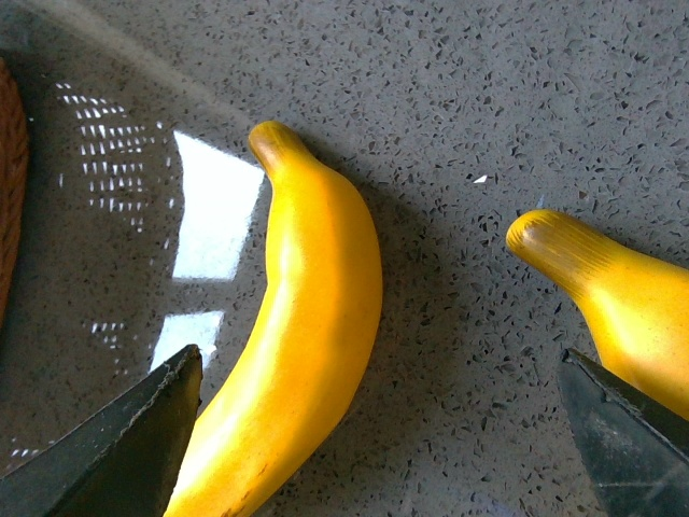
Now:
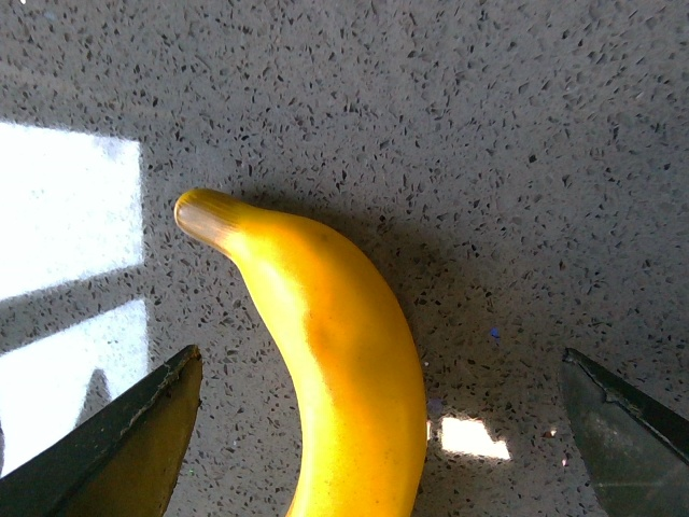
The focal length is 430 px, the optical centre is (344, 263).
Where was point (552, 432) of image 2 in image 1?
out of view
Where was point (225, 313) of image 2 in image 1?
[507, 358]
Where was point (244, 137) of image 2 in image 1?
[601, 169]
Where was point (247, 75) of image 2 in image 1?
[625, 104]
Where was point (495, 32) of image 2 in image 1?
out of view
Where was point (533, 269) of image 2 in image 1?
out of view
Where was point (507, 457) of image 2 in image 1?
out of view
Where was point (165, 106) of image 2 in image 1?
[511, 117]
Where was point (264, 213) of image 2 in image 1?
[646, 256]
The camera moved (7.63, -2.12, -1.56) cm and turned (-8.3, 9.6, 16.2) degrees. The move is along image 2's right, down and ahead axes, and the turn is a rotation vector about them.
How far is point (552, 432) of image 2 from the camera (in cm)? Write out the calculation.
Match in image 1: out of view, so can't triangulate
Depth ≈ 14.7 cm
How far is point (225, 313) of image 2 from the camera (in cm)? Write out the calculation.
Match in image 1: (507, 358)
Lens distortion: small
Corrected for the turn = (507, 358) rotated by (8.3, -9.6, -16.2) degrees = (438, 256)
Disparity in x = 438 − 225 = 213 px
Pixels from centre = 438 − 344 = 94 px
Depth = (focal length × move right − pixels from centre × move ahead) / disparity = (430 × 7.63 − 94 × (-1.56)) / 213 = (3280.9 − (-146.64)) / 213 = 3427.54 / 213 = 16.1 cm
